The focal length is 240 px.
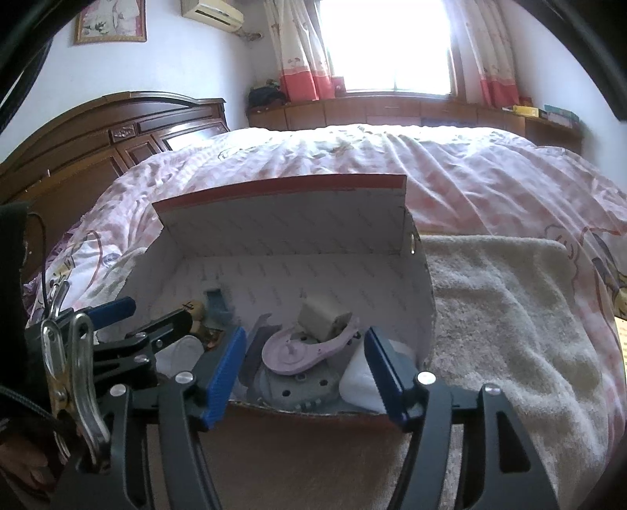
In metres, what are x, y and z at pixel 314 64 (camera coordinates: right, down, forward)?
(0.121, -2.099, 1.808)

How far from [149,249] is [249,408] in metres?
0.224

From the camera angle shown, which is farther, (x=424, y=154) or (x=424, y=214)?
(x=424, y=154)

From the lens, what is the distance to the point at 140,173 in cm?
56.7

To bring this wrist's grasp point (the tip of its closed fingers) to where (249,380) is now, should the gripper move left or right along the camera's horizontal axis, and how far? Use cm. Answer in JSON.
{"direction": "left", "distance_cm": 3.9}

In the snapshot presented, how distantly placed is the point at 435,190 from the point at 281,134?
1.100 meters

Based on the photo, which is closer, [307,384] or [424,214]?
[307,384]

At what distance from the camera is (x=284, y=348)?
0.159m

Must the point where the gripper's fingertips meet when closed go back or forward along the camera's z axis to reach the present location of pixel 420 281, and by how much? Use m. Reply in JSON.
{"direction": "forward", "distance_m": 0.028}

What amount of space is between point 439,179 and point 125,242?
2.174 ft

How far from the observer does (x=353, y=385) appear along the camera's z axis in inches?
4.81

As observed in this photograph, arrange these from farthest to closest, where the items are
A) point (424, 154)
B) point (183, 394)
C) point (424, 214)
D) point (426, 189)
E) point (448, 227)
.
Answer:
1. point (424, 154)
2. point (426, 189)
3. point (424, 214)
4. point (448, 227)
5. point (183, 394)

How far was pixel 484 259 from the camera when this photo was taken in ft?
0.646

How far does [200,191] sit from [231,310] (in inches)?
4.85

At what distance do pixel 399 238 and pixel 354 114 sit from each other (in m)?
2.196

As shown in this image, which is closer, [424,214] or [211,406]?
[211,406]

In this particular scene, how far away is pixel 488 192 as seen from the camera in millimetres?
256

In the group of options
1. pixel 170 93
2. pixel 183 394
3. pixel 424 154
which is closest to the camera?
pixel 183 394

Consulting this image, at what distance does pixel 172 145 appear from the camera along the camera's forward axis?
1.118 meters

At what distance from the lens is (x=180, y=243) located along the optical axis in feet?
0.921

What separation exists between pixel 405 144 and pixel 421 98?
1946 millimetres

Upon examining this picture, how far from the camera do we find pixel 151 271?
0.245 meters

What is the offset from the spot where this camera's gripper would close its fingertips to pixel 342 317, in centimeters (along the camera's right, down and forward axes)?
(2.6, -0.3, 3.2)

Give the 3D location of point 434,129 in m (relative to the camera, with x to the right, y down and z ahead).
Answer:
(0.672, -0.707, 0.941)

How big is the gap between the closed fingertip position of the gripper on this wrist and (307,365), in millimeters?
28

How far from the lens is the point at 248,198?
215 mm

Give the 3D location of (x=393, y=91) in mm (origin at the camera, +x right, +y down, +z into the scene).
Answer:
(915, -1786, 1818)
